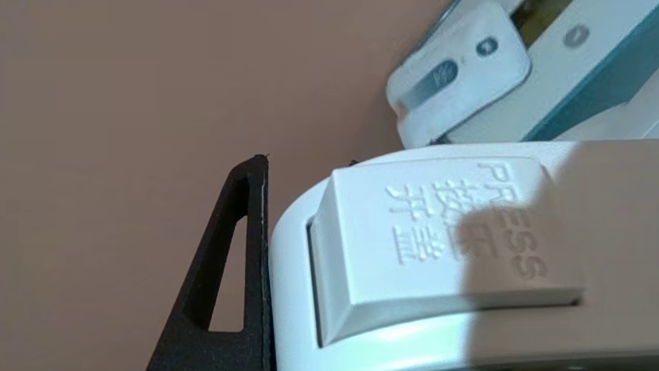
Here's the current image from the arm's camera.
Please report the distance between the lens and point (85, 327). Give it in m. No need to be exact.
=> approximately 0.40 m
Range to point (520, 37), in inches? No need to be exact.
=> approximately 12 in
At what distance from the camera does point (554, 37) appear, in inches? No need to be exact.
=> approximately 12 in
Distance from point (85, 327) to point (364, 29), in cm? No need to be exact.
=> approximately 32 cm
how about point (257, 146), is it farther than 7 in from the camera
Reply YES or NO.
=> YES
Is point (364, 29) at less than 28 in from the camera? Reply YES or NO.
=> YES
